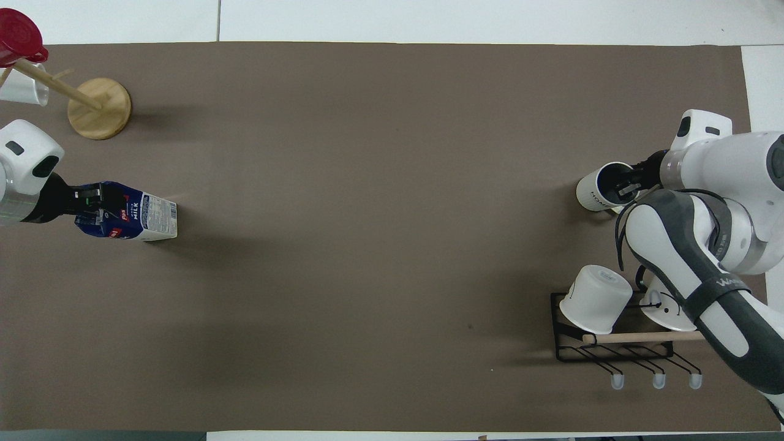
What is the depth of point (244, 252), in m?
0.849
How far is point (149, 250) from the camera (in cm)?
84.7
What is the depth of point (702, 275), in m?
0.446
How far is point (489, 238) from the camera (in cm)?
85.2
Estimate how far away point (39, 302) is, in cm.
84.3
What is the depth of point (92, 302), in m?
0.841
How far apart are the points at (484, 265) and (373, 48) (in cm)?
51.3
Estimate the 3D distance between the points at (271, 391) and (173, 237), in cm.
36.1
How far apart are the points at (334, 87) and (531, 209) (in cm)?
48.2
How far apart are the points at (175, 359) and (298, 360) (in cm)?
23.7
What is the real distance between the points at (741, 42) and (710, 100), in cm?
15.7
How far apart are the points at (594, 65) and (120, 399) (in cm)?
117.0
